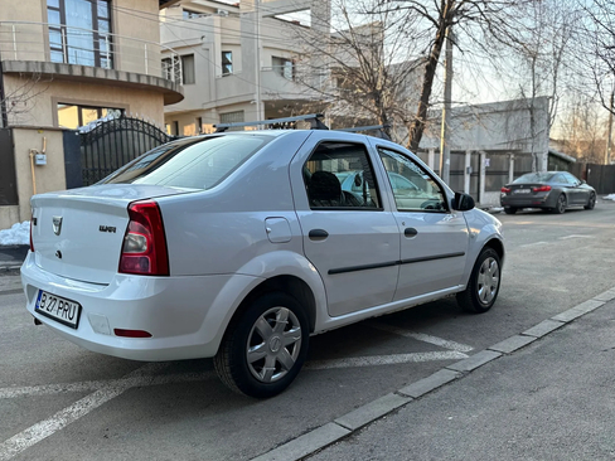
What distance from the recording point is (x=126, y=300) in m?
3.03

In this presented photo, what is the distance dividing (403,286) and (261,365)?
157 centimetres

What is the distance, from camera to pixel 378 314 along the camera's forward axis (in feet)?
14.6

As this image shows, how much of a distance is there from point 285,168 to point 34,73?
555 inches

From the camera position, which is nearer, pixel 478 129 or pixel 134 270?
pixel 134 270

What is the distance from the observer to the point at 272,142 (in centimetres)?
382

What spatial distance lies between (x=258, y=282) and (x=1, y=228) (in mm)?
10443

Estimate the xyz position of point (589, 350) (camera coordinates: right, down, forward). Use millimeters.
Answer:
(2336, 999, 4536)

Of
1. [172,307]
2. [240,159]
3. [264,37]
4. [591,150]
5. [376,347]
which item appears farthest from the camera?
[591,150]

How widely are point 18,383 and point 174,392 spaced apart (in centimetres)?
117

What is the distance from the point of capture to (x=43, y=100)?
51.8 ft

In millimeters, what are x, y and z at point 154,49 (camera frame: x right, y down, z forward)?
(-4971, -5862, 18107)

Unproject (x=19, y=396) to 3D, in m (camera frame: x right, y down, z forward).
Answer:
(-1.95, 1.12, 3.68)

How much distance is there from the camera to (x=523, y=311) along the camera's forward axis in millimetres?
5843

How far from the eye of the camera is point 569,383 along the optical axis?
12.6ft

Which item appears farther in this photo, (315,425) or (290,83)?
(290,83)

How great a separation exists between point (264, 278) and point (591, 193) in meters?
20.3

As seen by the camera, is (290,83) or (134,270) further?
(290,83)

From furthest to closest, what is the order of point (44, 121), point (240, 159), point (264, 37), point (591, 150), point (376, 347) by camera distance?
1. point (591, 150)
2. point (264, 37)
3. point (44, 121)
4. point (376, 347)
5. point (240, 159)

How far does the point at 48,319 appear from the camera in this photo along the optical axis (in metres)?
3.60

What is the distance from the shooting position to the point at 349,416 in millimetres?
3349

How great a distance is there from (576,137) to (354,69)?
102 ft

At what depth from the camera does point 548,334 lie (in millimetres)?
5014
